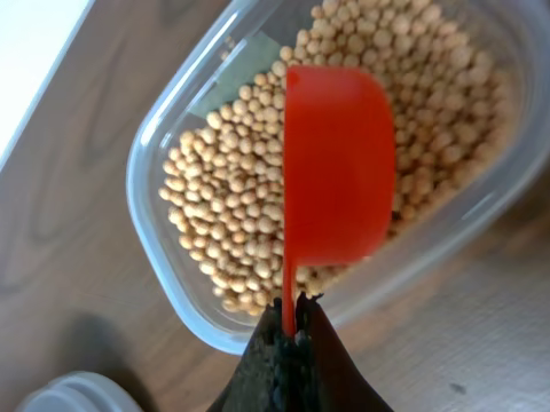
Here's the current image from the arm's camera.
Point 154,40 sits 11.1 inches from the camera.
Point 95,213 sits 12.2 inches from the camera.
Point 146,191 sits 6.8 inches from the camera.
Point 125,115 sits 11.6 inches from the camera.
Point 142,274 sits 10.8 inches from the camera.
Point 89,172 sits 12.4 inches from the camera.
